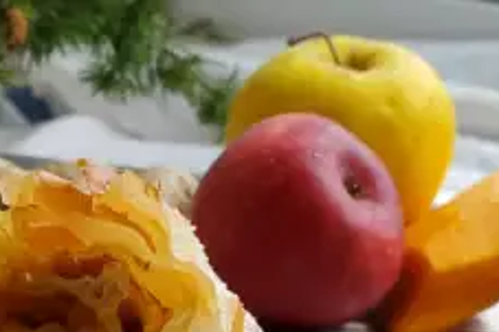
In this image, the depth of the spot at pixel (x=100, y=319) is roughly 50 centimetres.
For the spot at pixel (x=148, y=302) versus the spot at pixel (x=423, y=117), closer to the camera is the spot at pixel (x=148, y=302).
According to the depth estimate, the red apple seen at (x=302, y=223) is 65 centimetres from the camera.
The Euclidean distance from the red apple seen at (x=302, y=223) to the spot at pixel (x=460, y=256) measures 5 centimetres.
